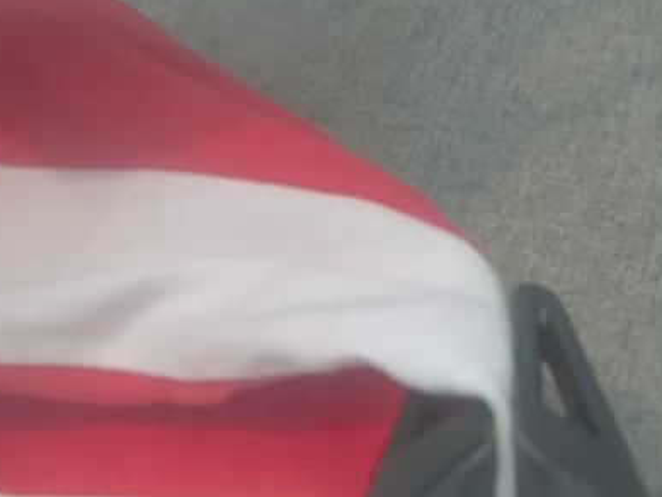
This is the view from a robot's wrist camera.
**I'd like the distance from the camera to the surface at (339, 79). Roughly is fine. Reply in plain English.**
I'd say 17 cm.

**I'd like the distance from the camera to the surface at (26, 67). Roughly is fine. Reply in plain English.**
It's 14 cm away.

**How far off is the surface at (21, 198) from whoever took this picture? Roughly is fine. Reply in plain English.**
I'd estimate 13 cm.

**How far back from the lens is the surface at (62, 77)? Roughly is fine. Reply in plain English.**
14 cm, roughly.

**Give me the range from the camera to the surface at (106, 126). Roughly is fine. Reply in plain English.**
The surface at (106, 126) sits about 13 cm away.

